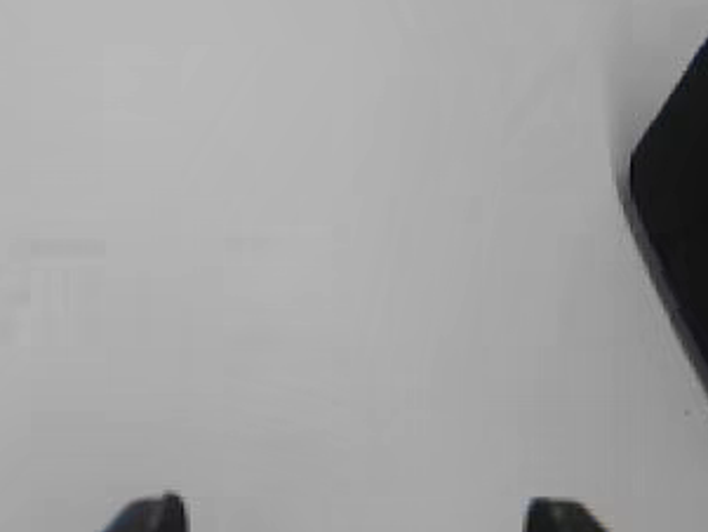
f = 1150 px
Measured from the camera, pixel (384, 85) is 51.9 cm away.
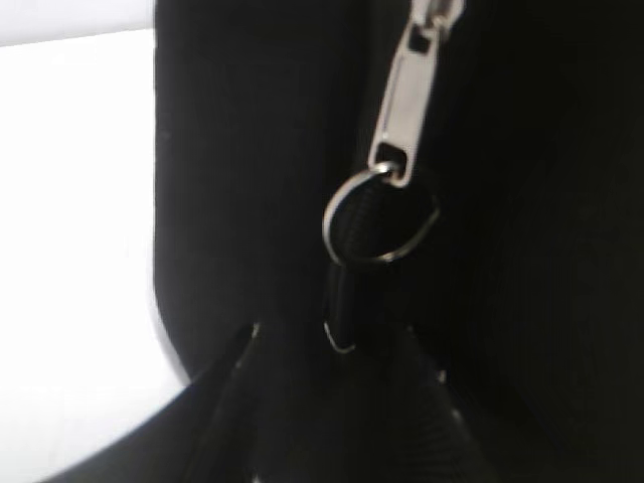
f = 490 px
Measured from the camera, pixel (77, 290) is 21.4 cm away.
